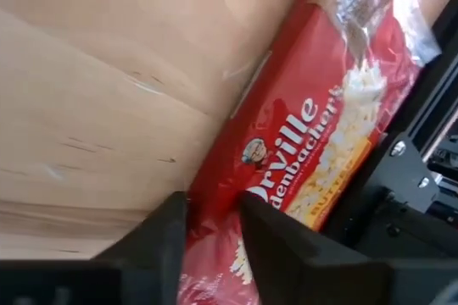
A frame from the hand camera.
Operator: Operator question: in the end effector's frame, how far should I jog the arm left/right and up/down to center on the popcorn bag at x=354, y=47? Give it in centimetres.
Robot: right 5.1 centimetres / up 5.8 centimetres
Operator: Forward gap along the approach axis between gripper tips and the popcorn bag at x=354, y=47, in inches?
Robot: 0.5 inches
